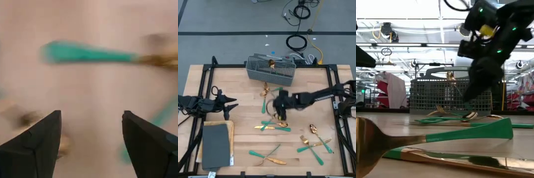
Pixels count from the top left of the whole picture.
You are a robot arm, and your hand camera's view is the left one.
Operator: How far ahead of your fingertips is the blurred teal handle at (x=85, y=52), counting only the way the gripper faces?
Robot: 73 mm
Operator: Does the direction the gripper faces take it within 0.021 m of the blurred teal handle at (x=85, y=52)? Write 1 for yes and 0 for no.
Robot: 0
